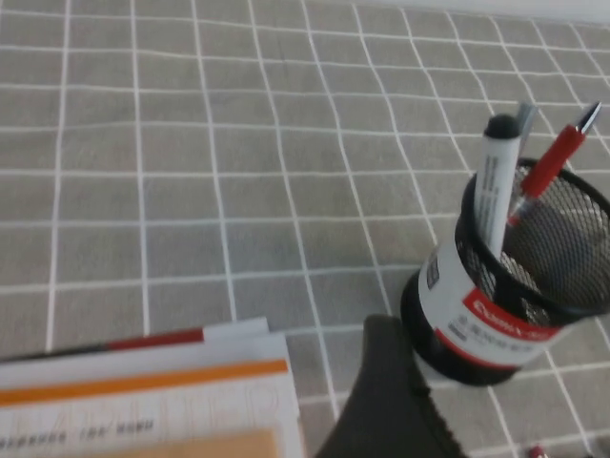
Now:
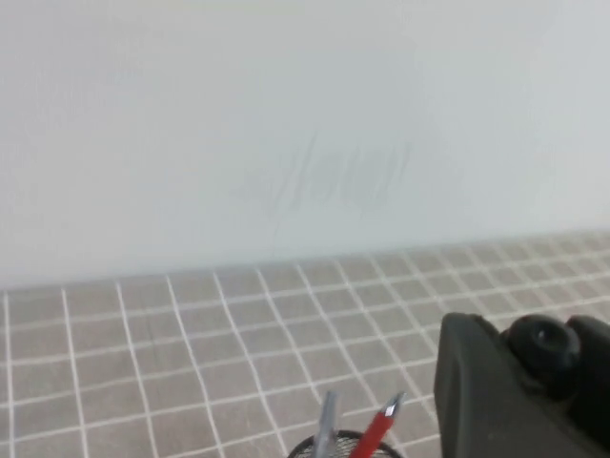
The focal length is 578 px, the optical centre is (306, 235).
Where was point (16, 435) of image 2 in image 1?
[142, 119]
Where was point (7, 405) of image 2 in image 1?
[132, 90]
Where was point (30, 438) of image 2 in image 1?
[158, 125]
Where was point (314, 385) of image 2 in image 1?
[454, 136]
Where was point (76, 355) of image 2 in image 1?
[204, 57]
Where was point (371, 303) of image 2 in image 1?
[527, 69]
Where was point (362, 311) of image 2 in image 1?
[516, 74]
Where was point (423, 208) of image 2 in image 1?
out of view
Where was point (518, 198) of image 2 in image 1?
out of view
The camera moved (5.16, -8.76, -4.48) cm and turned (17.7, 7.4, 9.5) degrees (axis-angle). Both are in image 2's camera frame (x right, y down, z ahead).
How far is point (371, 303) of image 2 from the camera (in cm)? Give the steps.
In image 1: (527, 69)
Lens distortion: small
With the camera's turn undone = (527, 69) rotated by (-17.7, -7.4, -9.5) degrees = (424, 229)
Shift in y = 229 - 303 = -74 px
Pixels from centre = 229 - 235 = -6 px
Depth = (focal length * move down - pixels from centre * move ahead) / shift = (578 * (-8.76) - (-6) * (-4.48)) / (-74) = (-5063.28 - 26.88) / (-74) = -5090.16 / (-74) = 68.8 cm
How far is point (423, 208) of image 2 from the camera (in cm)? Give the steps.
In image 1: out of view, so can't triangulate
Estimated depth ≈ 75.5 cm
